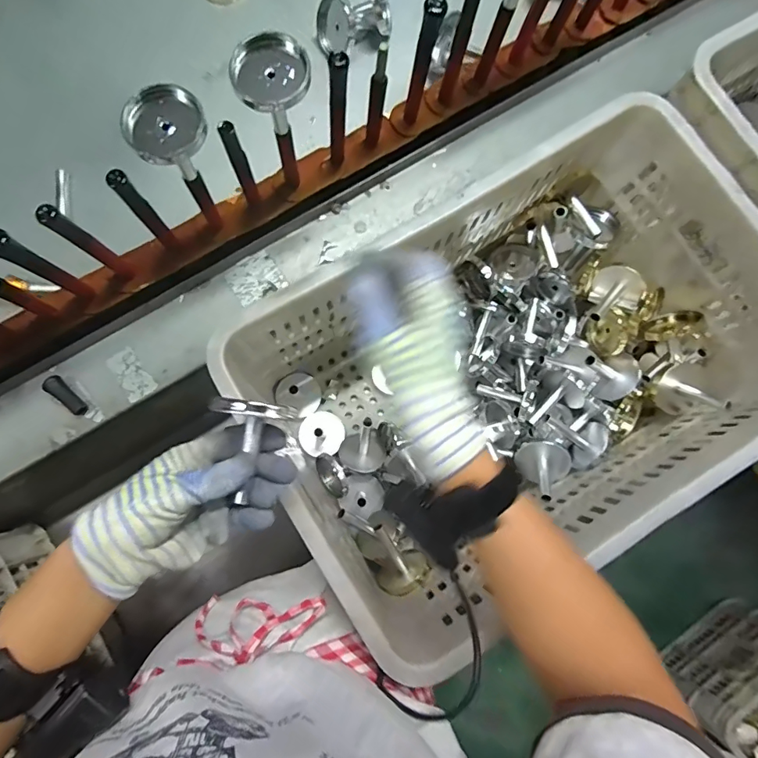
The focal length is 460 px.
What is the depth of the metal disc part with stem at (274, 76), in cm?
41.0
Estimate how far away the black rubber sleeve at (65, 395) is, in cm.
52.2
